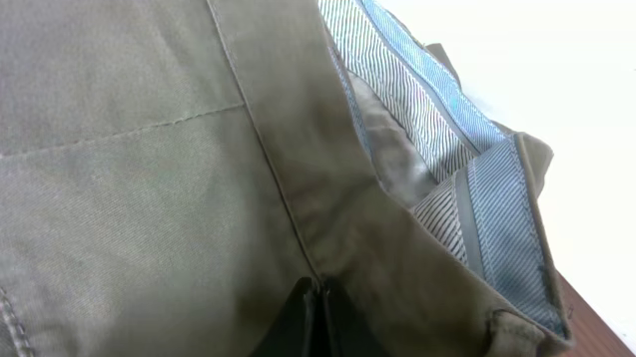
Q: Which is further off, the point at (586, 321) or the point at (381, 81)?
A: the point at (586, 321)
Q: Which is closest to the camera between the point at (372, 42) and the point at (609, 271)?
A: the point at (372, 42)
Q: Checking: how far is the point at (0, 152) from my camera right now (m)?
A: 0.089 meters
